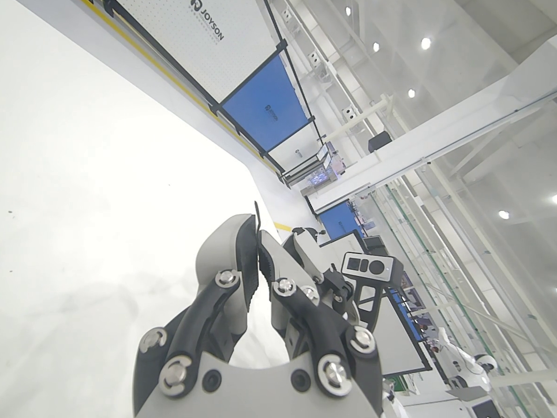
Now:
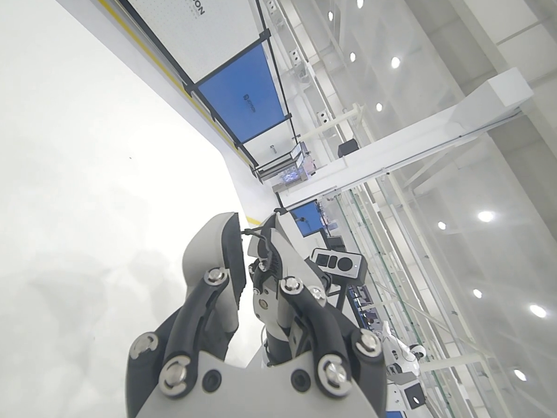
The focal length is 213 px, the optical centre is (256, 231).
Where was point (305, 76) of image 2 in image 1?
[326, 76]
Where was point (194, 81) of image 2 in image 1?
[218, 101]
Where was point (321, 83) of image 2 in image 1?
[344, 80]
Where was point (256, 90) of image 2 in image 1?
[277, 98]
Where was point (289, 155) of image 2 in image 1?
[316, 157]
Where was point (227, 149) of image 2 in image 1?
[252, 160]
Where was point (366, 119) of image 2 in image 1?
[398, 108]
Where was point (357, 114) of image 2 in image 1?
[387, 105]
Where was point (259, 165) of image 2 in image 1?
[285, 171]
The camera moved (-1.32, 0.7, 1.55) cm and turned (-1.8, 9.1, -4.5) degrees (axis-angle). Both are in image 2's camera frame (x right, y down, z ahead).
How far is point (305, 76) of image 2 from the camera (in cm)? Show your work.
Match in image 1: (326, 76)
Lens distortion: small
With the camera's turn undone = (326, 76) rotated by (1.8, -9.1, 4.5) degrees = (303, 77)
Shift in x = 303 − 305 = -2 px, too small to triangulate
Estimated depth ≈ 444.2 cm
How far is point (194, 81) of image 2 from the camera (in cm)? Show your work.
Match in image 1: (218, 101)
Lens distortion: small
With the camera's turn undone = (218, 101) rotated by (1.8, -9.1, 4.5) degrees = (192, 82)
Shift in x = 192 − 194 = -2 px, too small to triangulate
Estimated depth ≈ 208.6 cm
